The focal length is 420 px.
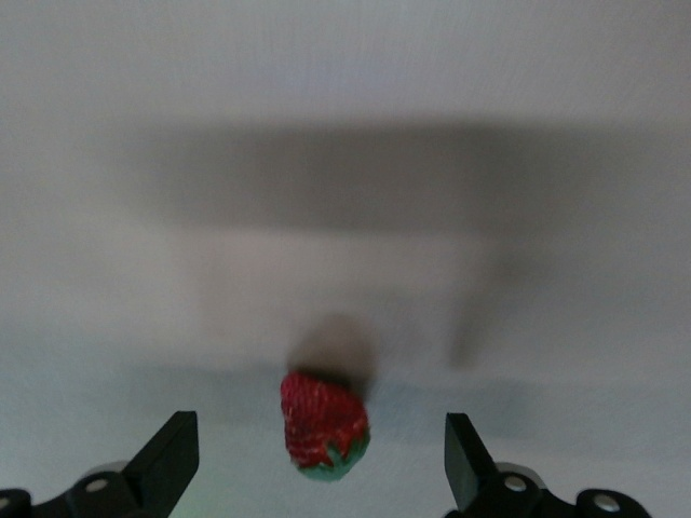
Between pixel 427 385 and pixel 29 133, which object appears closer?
pixel 29 133

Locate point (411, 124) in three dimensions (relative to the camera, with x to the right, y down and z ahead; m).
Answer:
(0.017, -0.037, 0.112)

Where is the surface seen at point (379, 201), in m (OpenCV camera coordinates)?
(0.009, -0.018, 0.123)

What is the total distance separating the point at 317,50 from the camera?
0.349ft

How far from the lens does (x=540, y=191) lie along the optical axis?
118 millimetres

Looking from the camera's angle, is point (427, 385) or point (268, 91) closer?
point (268, 91)

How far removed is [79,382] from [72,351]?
0.016 meters

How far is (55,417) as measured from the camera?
0.587 ft

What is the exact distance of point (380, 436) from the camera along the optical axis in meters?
0.167

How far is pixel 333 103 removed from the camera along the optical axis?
112 mm

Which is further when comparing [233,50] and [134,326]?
[134,326]

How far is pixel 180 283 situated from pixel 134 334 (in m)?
0.032

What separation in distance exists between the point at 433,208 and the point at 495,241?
2.1 centimetres

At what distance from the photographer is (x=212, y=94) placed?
11.3 centimetres

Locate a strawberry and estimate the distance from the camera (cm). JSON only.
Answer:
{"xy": [322, 424], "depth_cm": 15.1}

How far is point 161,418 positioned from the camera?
0.175 metres

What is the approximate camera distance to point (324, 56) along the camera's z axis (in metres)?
0.107

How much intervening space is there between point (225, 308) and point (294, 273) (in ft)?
0.096
